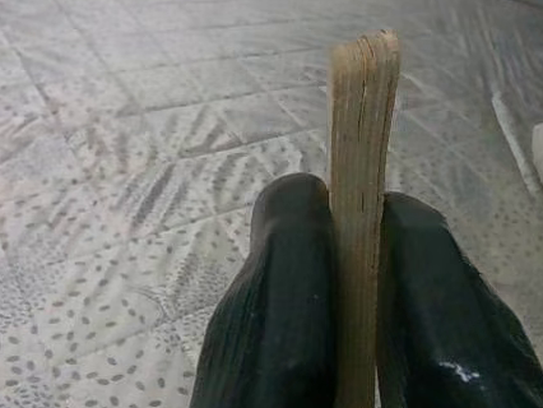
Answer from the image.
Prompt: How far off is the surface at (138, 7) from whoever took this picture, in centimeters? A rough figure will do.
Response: 86 cm.

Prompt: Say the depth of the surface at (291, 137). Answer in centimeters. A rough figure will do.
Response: 69 cm.

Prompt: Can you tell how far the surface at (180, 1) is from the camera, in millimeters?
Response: 897 mm.

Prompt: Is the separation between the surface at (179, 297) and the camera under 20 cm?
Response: No.

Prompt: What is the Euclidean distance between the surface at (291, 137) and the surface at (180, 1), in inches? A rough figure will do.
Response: 15 in.

